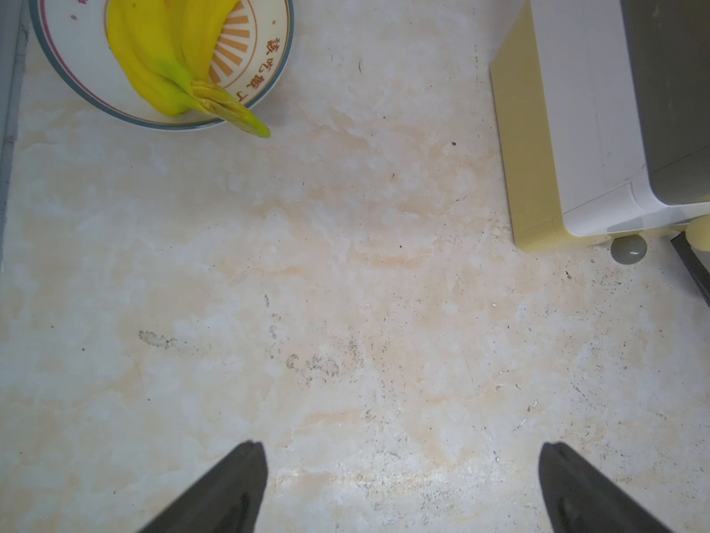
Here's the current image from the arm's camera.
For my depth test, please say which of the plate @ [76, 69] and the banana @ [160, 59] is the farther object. the plate
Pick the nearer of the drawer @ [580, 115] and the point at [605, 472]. the drawer @ [580, 115]
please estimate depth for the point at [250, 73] 29.5 cm
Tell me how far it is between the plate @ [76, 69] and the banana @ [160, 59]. 9.7 cm
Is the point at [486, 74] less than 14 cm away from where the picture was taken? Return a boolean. false
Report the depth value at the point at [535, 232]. 25.1 cm
